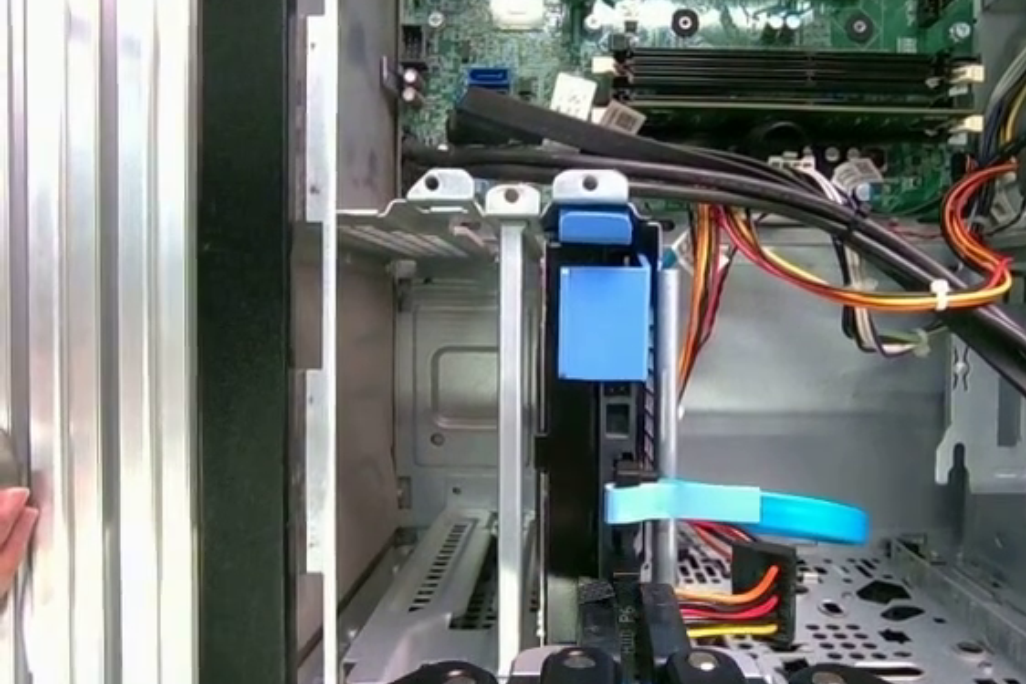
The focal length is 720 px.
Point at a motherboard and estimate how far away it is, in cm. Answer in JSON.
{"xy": [769, 15], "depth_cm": 30.5}
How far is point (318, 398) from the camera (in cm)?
15.6
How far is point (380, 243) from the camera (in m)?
0.247
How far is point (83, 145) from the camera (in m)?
0.317
